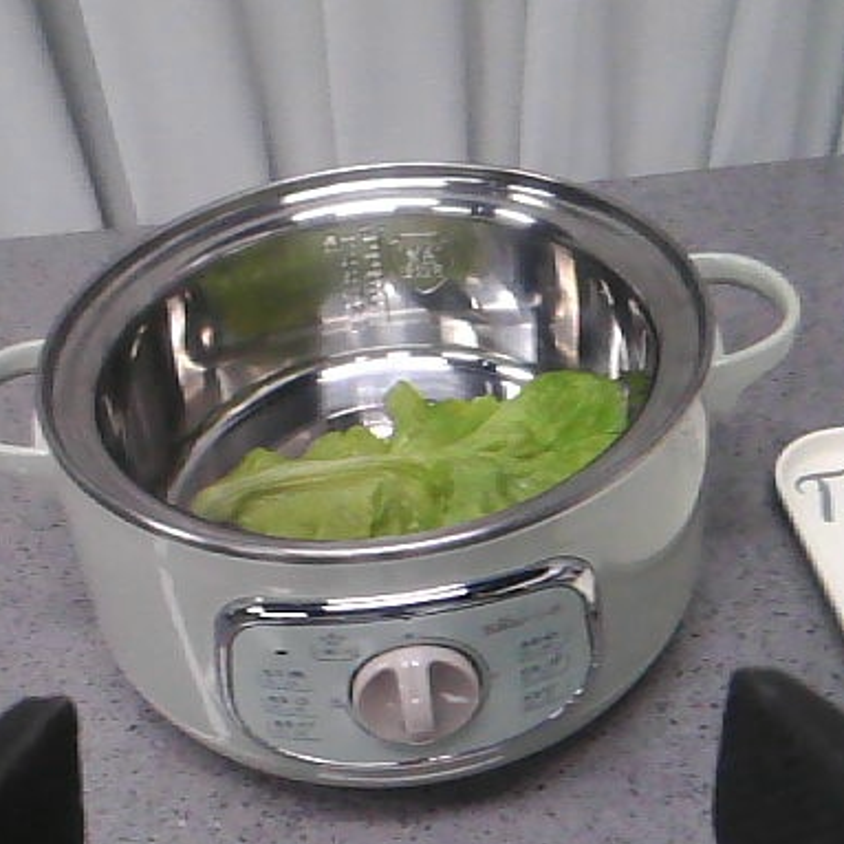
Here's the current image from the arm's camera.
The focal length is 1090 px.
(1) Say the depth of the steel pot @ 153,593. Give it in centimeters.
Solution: 34
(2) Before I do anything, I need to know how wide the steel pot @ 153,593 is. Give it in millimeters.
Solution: 252
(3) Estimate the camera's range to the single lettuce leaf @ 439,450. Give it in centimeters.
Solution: 42
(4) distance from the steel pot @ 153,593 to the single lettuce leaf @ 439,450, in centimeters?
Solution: 13
